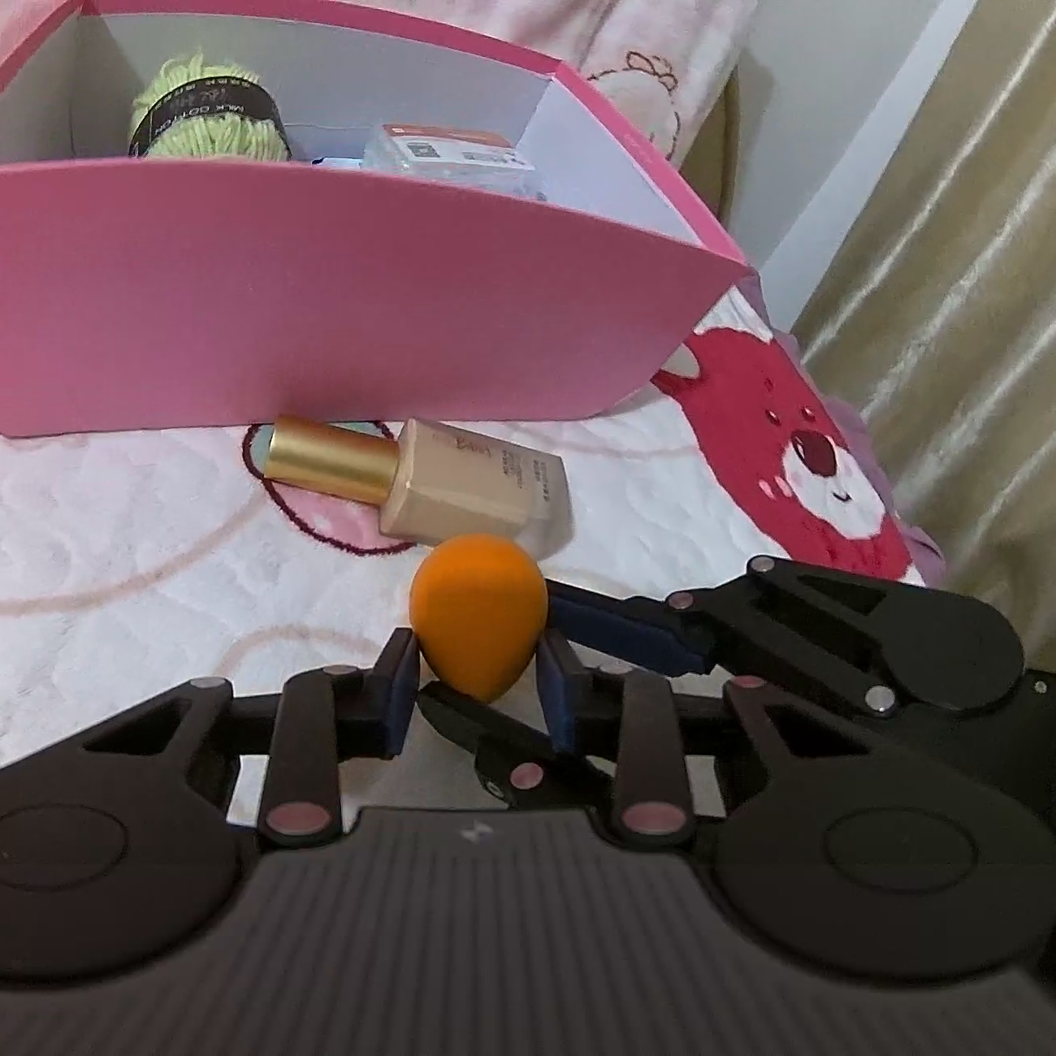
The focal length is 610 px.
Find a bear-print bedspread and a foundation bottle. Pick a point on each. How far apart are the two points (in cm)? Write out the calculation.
Bear-print bedspread: pixel (85, 529), depth ~ 16.8 cm
Foundation bottle: pixel (459, 488), depth ~ 20.4 cm
Difference in the image plane ~ 12.1 cm
Depth difference = 20.4 - 16.8 = 3.6 cm
Total distance = sqrt(difference in the image plane**2 + depth difference**2) = sqrt(12.1**2 + 3.6**2) = 12.6 cm
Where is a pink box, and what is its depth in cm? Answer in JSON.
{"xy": [305, 293], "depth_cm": 16.6}
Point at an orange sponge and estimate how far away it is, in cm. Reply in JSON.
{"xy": [477, 626], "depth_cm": 15.0}
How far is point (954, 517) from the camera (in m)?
0.54
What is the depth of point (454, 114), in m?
0.31
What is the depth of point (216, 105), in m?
0.19
